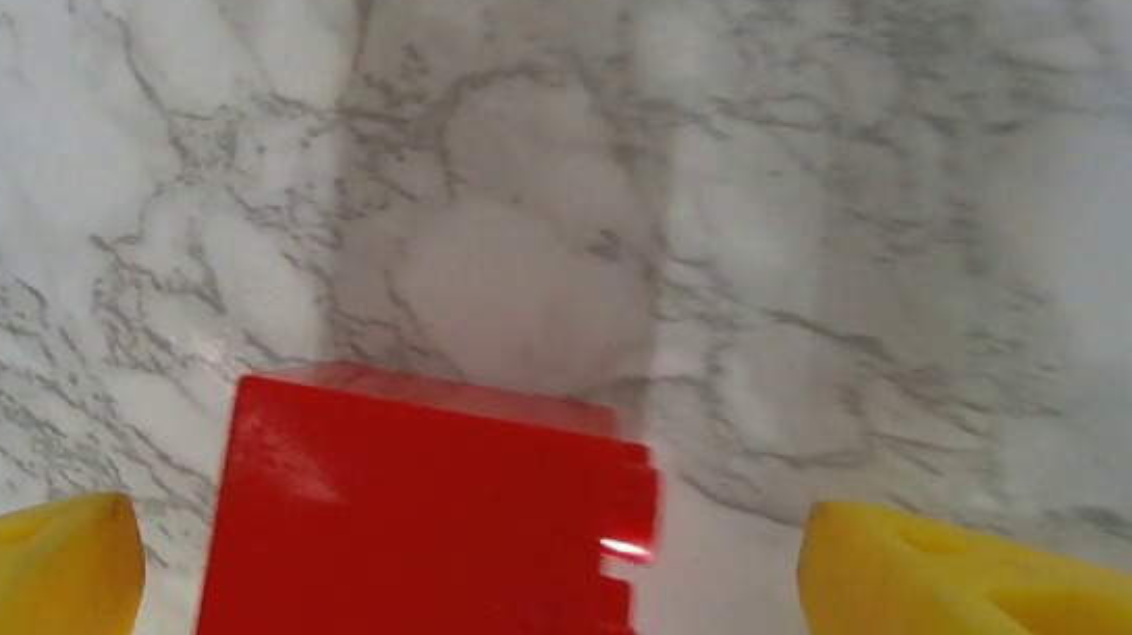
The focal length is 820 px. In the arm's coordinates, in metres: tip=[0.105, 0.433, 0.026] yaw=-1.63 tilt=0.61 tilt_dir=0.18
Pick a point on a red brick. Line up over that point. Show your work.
Red brick: pixel (426, 542)
Going straight down, the gripper lands at: (472, 541)
Gap right in the picture ≈ -0.001 m
Gap up in the picture ≈ 0.004 m
Picture right, in the arm's axes = (cos(yaw), sin(yaw)) = (cos(-1.63), sin(-1.63)) = (-0.059, -0.998)
Picture up, in the arm's axes = (-sin(yaw), cos(yaw)) = (0.998, -0.059)
Move = gap right · picture right + gap up · picture up = -0.001 · (-0.059, -0.998) + 0.004 · (0.998, -0.059) = (0.004, 0.001) m
Target = tip + move = (0.105, 0.433) + (0.004, 0.001) = (0.109, 0.434) m
Distance to move = √(0.004² + 0.001²) = 0.004 m
Already lined up (within 0.02 m)? 0.004 < 0.02, so yes
